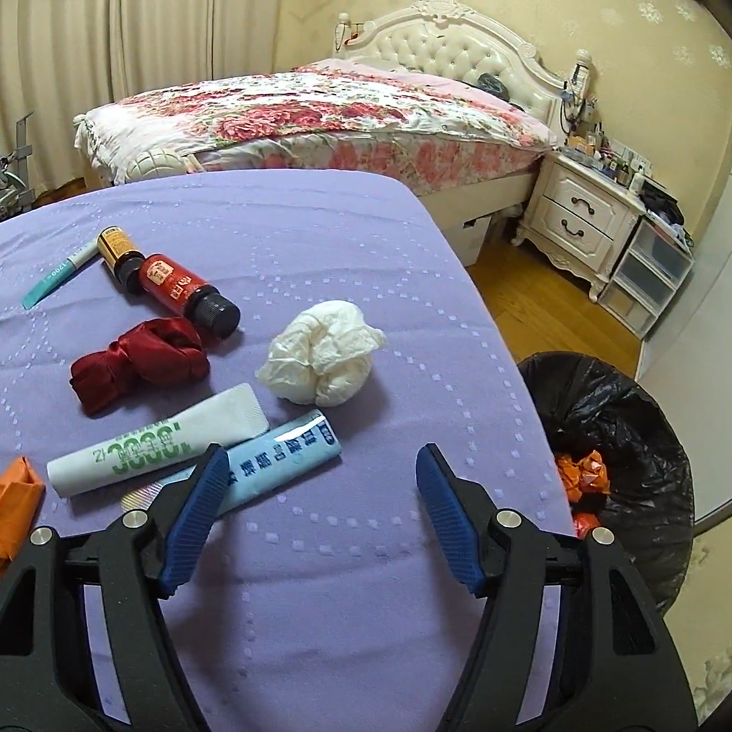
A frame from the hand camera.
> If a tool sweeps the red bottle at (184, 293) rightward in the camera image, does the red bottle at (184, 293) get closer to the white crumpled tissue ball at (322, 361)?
yes
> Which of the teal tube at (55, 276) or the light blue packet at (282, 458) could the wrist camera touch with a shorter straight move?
the light blue packet
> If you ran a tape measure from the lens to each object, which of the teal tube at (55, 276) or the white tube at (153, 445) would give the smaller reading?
the white tube
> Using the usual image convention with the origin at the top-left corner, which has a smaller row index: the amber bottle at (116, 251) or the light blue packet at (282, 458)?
the amber bottle
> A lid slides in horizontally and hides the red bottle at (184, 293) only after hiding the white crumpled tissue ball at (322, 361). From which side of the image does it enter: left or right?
right
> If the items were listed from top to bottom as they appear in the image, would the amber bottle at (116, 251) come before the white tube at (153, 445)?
yes
